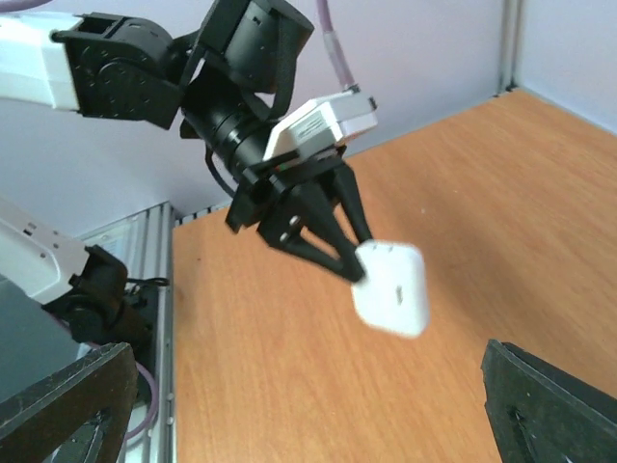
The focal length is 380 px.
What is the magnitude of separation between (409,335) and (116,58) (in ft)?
0.915

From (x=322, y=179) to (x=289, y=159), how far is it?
35mm

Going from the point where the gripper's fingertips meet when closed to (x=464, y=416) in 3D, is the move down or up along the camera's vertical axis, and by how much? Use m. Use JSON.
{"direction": "down", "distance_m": 0.142}

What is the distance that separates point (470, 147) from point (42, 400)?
66.8 centimetres

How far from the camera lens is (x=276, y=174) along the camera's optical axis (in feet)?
0.840

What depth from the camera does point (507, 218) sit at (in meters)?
0.502

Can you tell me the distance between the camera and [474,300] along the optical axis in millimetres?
432

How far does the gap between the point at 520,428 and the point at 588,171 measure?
22.55 inches

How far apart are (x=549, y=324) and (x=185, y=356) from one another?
42.6 cm

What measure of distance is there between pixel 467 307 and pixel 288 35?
1.117 ft

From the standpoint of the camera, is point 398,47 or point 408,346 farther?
point 398,47

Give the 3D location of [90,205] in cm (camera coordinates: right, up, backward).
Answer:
(-41.8, 4.4, -73.0)

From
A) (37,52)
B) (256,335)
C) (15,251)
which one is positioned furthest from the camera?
(256,335)

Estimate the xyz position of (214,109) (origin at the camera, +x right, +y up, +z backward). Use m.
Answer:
(-0.072, 0.094, -0.297)

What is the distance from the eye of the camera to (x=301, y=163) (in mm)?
268

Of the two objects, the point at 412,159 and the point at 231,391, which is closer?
the point at 231,391

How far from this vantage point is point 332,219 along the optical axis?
264 millimetres

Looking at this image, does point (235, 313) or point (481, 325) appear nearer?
point (481, 325)

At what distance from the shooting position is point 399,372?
39.9 centimetres

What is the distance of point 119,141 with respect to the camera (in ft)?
2.186

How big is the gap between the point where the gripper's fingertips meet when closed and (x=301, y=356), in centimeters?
36.8

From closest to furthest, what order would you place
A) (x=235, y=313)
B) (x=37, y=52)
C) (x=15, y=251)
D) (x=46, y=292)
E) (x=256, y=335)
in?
1. (x=37, y=52)
2. (x=15, y=251)
3. (x=46, y=292)
4. (x=256, y=335)
5. (x=235, y=313)

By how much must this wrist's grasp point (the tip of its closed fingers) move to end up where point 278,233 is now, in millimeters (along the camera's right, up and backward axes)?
(-21, 30, -190)

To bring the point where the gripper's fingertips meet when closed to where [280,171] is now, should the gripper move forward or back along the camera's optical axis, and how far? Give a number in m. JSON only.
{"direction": "forward", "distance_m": 0.163}

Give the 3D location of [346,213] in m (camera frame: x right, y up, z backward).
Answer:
(0.031, 0.011, -0.286)

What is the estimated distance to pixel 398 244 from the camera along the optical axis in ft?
0.852

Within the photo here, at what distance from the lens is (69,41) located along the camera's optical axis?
249 mm
